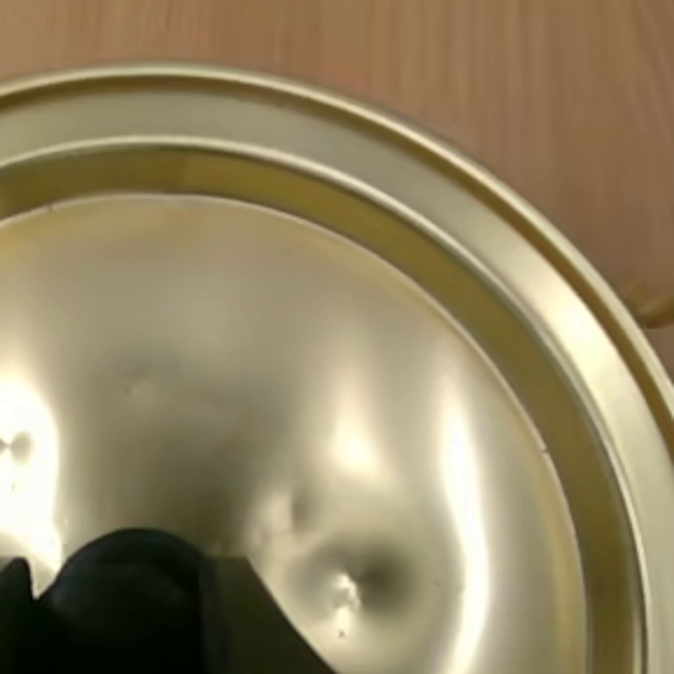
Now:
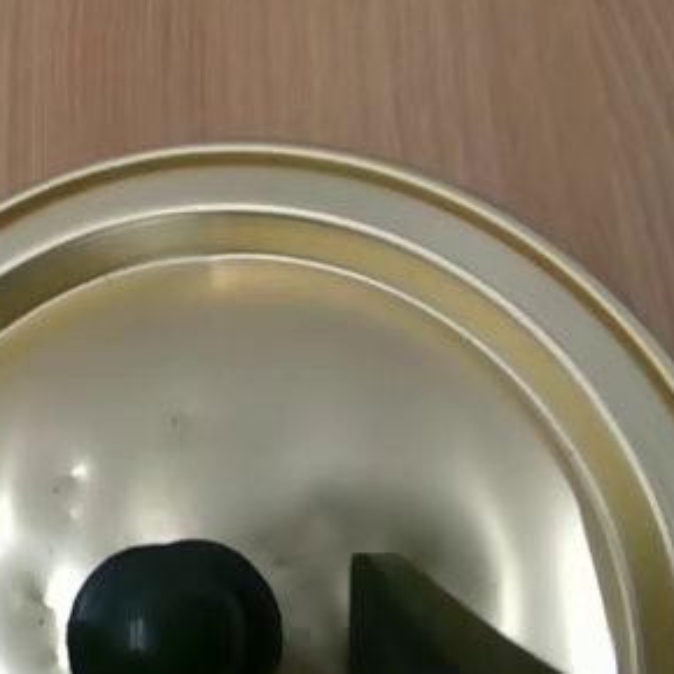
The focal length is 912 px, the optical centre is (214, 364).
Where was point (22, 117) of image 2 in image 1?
hidden
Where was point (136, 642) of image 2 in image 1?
moved
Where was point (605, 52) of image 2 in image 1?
[648, 88]
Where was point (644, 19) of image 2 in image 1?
out of view
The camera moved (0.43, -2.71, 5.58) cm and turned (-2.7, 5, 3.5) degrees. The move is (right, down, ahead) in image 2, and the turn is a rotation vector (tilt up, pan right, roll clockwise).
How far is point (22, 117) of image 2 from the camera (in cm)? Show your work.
In image 1: hidden, so can't triangulate
Depth by eye ≈ 26.4 cm
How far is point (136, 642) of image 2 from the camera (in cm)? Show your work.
In image 1: it moved, so can't triangulate
Depth by eye ≈ 12.3 cm
